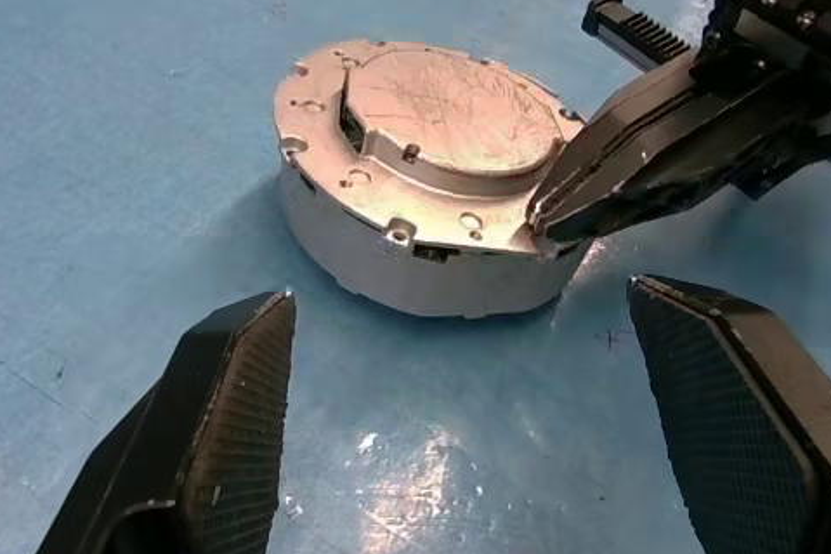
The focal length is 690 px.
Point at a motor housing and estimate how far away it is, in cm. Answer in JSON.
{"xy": [401, 257], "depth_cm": 16.3}
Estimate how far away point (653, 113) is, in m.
0.167
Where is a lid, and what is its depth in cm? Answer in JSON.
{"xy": [453, 118], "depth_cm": 18.0}
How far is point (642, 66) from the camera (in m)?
0.212
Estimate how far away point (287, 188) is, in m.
0.180
